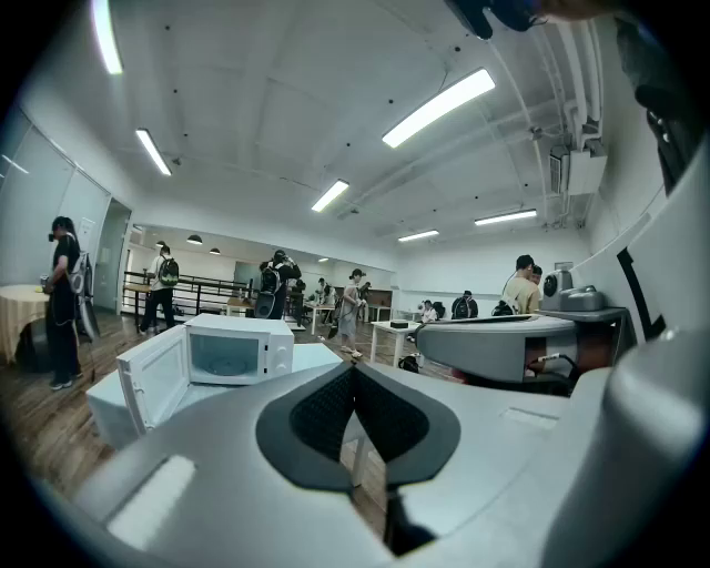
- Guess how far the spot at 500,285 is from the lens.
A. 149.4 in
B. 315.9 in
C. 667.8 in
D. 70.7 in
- A. 149.4 in
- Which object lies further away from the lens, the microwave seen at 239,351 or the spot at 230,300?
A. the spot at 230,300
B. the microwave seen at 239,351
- A. the spot at 230,300
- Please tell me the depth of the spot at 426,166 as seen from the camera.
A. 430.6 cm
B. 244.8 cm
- B. 244.8 cm
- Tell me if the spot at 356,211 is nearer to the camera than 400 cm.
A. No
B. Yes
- B. Yes
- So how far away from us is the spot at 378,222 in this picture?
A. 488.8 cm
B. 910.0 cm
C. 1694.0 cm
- A. 488.8 cm
